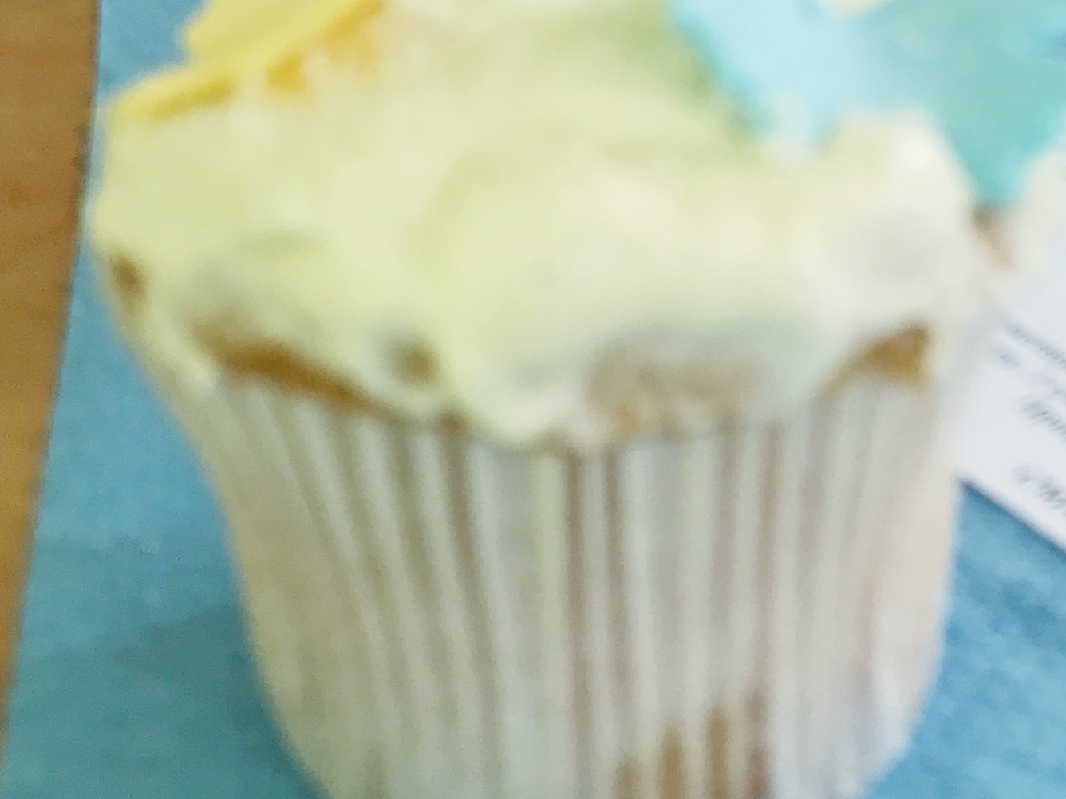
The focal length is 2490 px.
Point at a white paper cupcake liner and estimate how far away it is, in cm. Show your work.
Location: (590, 619)
Edge pixels: (245, 608), (941, 630)
Size in the image = √((941 - 245)² + (630 - 608)²) = 696 px
Actual size ≈ 5.4 cm
Distance from the camera = focal length · actual size / size in the image = 2490 · 5.4 / 696 = 19.3 cm
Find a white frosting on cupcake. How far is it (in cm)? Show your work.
Location: (548, 199)
Edge pixels: (101, 199), (1051, 199)
Size in the image = 1051 - 101 = 950 px
Actual size ≈ 6.8 cm
Distance from the camera = focal length · actual size / size in the image = 2490 · 6.8 / 950 = 17.8 cm
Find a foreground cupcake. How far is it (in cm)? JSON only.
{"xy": [585, 343], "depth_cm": 17.2}
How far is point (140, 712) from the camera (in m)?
0.210
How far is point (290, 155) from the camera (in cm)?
18.1
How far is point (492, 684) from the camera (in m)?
0.191
